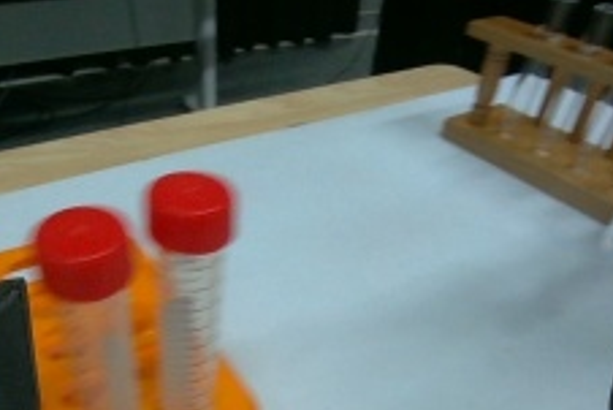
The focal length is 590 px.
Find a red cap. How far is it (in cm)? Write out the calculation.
Position in the image: (82, 240)
Edges: (36, 253), (128, 253)
Span in pixels = 128 − 36 = 92 px
Real span ≈ 1.8 cm
Distance = focal length × real span ÷ span in pixels = 590 × 1.8 ÷ 92 = 11.5 cm
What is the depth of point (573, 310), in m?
0.30
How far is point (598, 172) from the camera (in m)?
0.39
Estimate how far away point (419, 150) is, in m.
0.43
